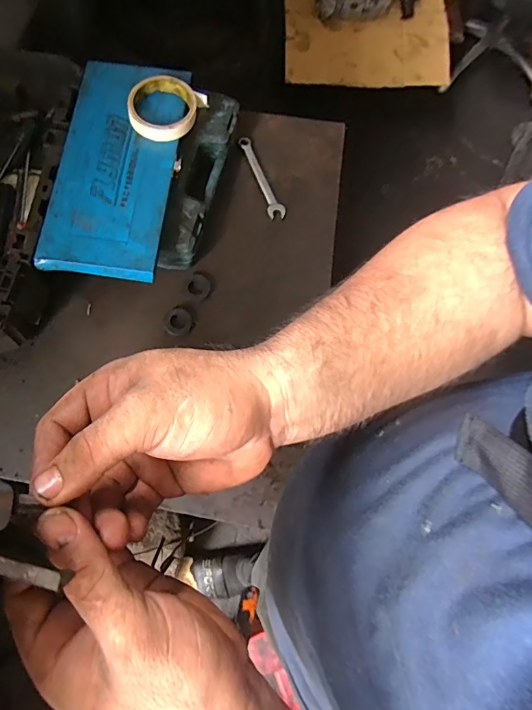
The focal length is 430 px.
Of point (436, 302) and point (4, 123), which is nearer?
point (436, 302)

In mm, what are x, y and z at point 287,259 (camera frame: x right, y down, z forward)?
(18, -139, 631)

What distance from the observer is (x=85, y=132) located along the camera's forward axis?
53.3cm

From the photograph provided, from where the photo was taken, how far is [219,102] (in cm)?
61.2

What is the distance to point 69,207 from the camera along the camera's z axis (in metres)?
0.499

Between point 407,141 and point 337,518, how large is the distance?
1.748 metres

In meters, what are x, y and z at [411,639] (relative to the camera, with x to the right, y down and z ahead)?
(0.067, 0.142, 0.239)

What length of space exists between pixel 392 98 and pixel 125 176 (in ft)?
4.909

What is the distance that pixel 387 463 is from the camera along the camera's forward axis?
0.992 feet

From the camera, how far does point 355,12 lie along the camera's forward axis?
4.825 ft

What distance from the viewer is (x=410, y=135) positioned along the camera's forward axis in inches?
68.26

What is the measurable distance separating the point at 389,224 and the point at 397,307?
1.634 metres

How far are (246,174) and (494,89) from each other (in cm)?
153.7

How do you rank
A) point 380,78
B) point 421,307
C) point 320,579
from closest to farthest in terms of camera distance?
point 421,307, point 320,579, point 380,78

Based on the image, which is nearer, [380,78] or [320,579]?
[320,579]

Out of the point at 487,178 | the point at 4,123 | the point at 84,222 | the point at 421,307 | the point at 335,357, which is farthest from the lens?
the point at 487,178

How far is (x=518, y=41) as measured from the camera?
1.732m

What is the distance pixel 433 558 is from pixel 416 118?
71.58 inches

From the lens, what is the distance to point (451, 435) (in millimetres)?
288

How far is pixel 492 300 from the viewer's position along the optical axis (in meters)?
0.281

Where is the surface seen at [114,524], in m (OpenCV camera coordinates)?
(-0.069, 0.074, 0.180)

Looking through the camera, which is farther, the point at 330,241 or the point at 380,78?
the point at 380,78

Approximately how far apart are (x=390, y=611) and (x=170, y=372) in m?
0.179
